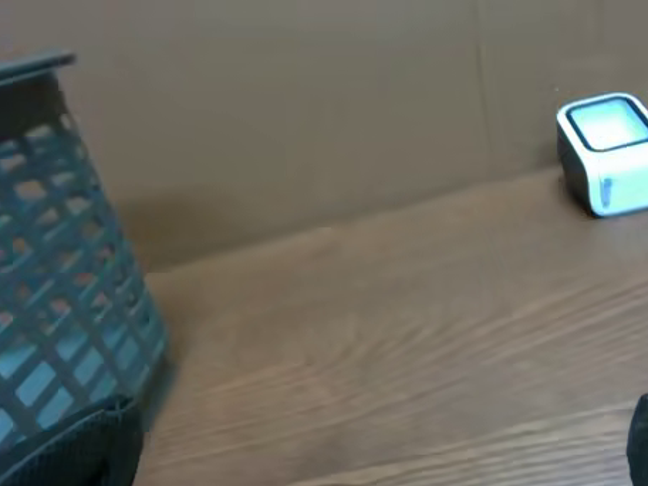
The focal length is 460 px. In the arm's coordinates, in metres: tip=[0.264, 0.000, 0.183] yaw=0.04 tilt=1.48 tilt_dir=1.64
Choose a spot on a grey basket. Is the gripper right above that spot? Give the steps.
Grey basket: pixel (43, 331)
Spot straight below the gripper: below the picture
Gap right in the picture: about -0.223 m
Gap up in the picture: about 0.147 m
Picture right, in the arm's axes = (cos(yaw), sin(yaw)) = (cos(0.04), sin(0.04)) = (0.999, 0.040)
Picture up, in the arm's axes = (-sin(yaw), cos(yaw)) = (-0.040, 0.999)
Move = gap right * picture right + gap up * picture up = -0.223 * (0.999, 0.040) + 0.147 * (-0.040, 0.999) = (-0.229, 0.138) m
New position = tip + move = (0.264, 0.000) + (-0.229, 0.138) = (0.035, 0.138) m
Length of the move = sqrt((-0.229)^2 + 0.138^2) = 0.267 m
Lined up (within 0.02 m)? 0.267 >= 0.02, so no
